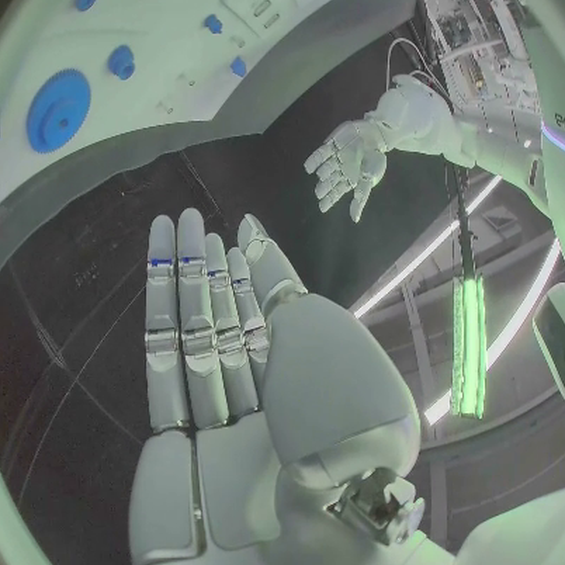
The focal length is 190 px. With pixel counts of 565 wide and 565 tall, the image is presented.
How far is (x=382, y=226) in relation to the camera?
1092mm

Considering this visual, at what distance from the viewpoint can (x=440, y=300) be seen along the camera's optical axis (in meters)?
2.283

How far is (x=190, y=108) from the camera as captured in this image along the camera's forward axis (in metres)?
0.227

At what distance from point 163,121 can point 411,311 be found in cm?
285.1

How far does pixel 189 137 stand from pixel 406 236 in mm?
1345

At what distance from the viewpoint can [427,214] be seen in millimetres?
1081

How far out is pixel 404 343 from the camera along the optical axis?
240.1cm

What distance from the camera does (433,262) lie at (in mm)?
2444

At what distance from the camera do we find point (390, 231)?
1.114 meters

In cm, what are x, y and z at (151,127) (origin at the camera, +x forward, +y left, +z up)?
(18.6, 17.4, 16.5)

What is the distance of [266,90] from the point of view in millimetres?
361

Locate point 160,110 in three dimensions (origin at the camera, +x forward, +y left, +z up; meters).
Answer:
(0.176, 0.155, 0.175)

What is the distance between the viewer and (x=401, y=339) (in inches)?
96.51

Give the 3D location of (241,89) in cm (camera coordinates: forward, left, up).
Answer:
(28.5, 8.1, 29.1)
